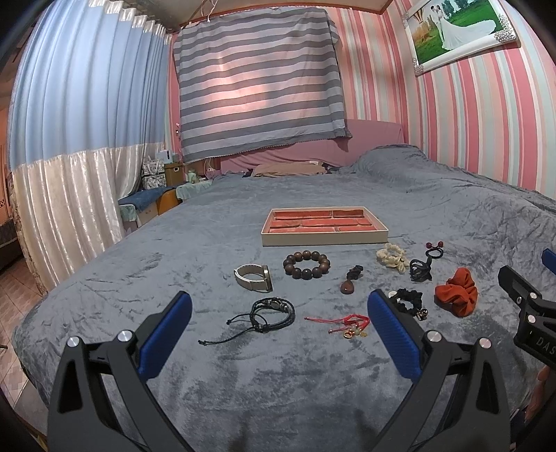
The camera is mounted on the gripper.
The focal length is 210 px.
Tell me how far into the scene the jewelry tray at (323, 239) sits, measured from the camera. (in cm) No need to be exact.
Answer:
That's 52 cm.
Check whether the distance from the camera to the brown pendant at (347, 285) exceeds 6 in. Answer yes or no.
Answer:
yes
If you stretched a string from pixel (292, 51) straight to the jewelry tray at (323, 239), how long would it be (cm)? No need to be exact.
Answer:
Around 213 cm.
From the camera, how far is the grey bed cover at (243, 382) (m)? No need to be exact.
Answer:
Somewhere near 0.20 m.
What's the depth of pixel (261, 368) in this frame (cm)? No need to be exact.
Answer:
It's roughly 22 cm from the lens.
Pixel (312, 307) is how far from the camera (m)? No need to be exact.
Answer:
The camera is 0.32 m from pixel (312, 307).
